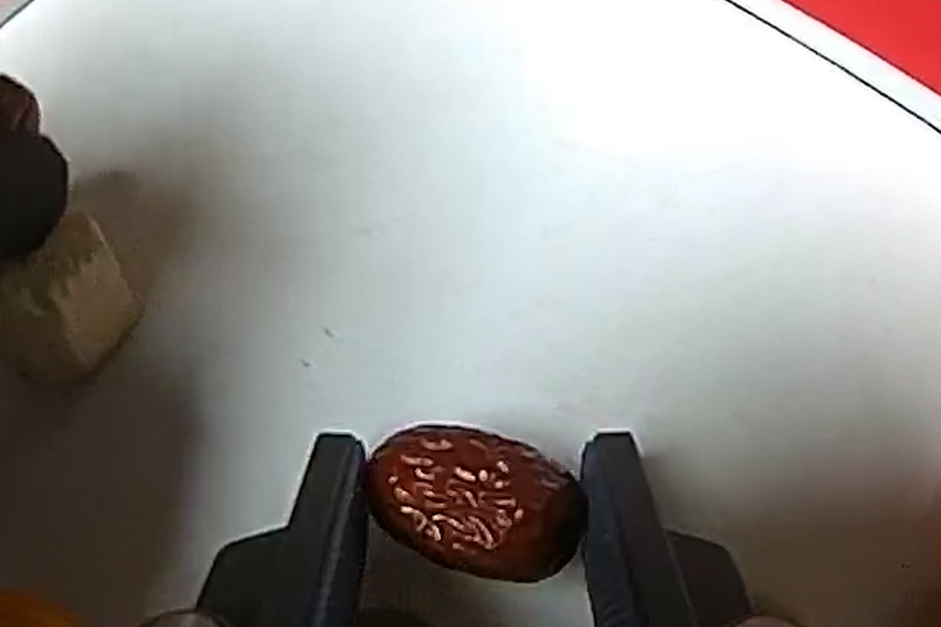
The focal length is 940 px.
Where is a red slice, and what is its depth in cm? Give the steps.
Position in the image: (475, 501)
Opposite edges: (453, 570), (494, 431)
Apparent span = √((494 − 453)² + (570 − 431)²) = 145 px
Actual span ≈ 1.8 cm
Distance from the camera = focal length × actual span ÷ apparent span = 940 × 1.8 ÷ 145 = 11.7 cm
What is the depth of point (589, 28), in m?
0.17
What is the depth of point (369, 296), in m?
0.15
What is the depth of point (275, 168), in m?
0.17
